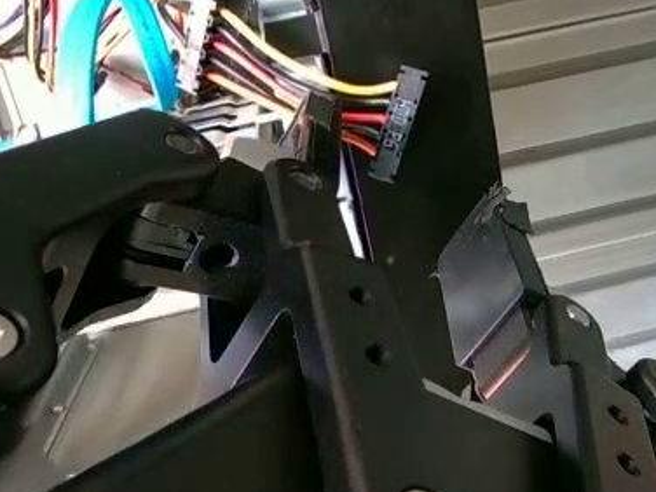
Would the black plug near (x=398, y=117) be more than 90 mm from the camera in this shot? yes
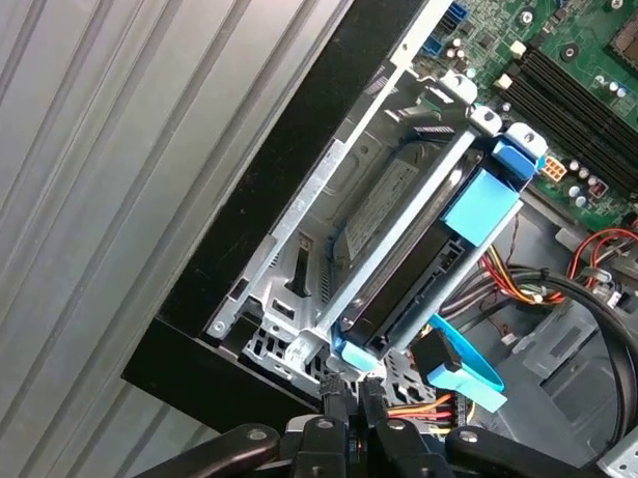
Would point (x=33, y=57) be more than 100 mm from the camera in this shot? yes
